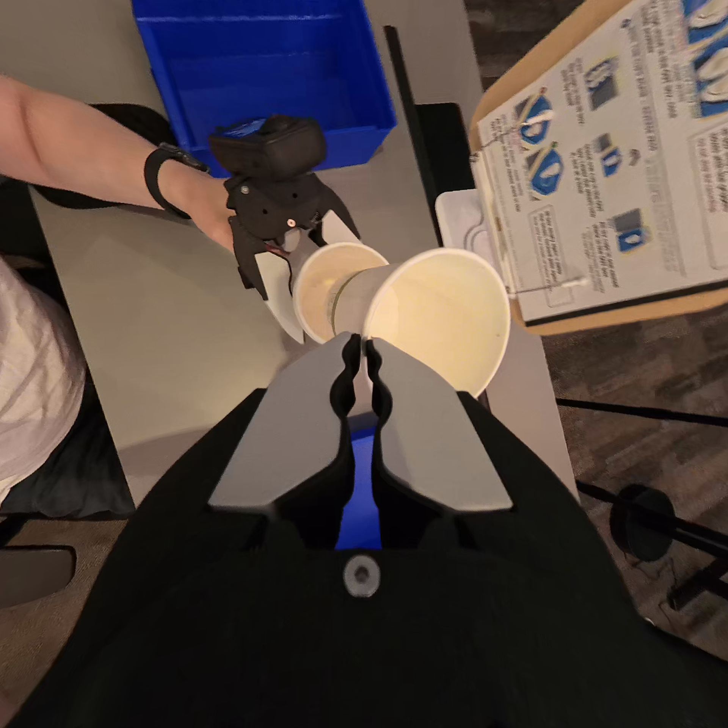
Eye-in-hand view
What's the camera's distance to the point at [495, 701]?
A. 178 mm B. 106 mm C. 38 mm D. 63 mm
C.
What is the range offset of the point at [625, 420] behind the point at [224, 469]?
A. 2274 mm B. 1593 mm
B.
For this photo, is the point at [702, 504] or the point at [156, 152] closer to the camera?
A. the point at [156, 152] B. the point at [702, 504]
A.
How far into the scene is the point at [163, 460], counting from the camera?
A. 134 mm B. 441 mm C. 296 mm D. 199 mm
B.
